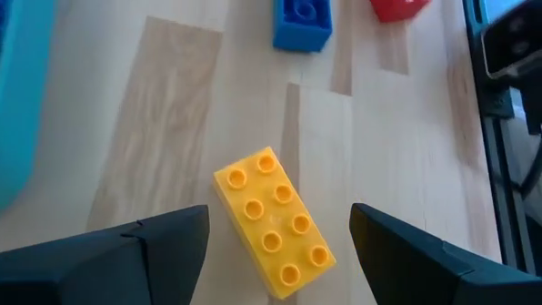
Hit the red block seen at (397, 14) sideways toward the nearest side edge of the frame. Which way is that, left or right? Right
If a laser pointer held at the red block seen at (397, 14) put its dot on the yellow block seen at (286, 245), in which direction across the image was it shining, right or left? Left
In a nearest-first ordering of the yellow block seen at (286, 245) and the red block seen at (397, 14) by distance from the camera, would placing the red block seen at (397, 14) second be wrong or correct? Correct
